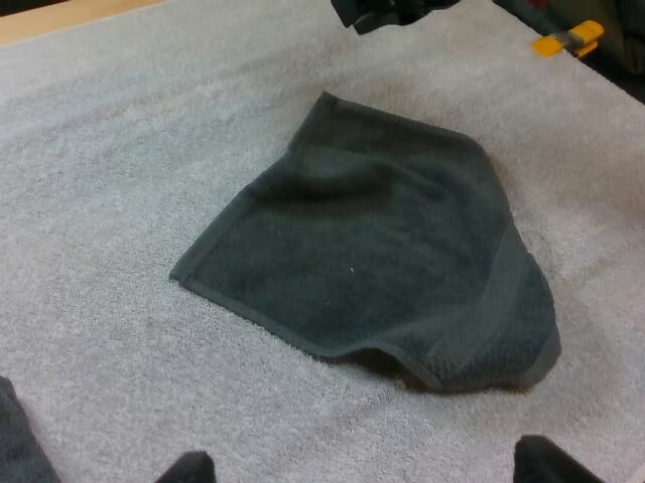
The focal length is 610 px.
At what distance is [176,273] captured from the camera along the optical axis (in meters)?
0.408

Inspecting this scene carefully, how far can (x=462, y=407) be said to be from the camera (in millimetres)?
391

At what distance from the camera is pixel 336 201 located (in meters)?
0.466

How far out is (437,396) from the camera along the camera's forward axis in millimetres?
392

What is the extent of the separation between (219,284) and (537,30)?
47.7 cm

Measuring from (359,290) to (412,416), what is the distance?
0.301 ft

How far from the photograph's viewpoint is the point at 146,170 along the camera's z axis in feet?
1.476

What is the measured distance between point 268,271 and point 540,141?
11.39 inches

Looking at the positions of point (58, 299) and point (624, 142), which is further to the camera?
point (624, 142)

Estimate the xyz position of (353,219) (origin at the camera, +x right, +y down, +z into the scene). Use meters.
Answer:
(0.013, -0.024, 0.459)

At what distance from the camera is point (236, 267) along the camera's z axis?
1.374 ft

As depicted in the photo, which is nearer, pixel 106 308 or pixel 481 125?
pixel 106 308

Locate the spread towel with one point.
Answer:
(374, 251)

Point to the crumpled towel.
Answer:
[11, 439]

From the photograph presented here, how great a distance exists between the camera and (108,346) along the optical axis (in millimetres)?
371

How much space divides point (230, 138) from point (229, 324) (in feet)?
0.542

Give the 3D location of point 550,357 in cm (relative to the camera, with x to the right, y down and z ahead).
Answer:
(13.8, 6.8, 39.7)

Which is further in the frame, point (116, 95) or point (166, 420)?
point (116, 95)

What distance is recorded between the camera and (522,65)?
624 millimetres
